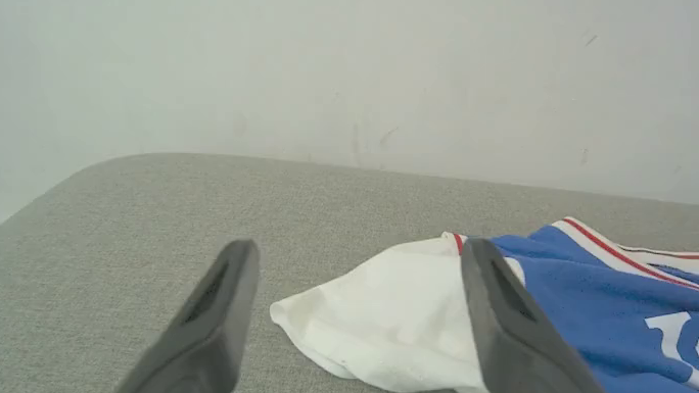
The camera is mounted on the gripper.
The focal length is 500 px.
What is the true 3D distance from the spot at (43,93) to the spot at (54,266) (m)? 0.40 m
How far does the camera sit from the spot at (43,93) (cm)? 64 cm
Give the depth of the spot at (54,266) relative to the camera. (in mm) 339 mm
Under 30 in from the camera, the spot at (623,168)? yes
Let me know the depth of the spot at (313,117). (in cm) 60 cm
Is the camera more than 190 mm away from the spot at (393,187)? yes
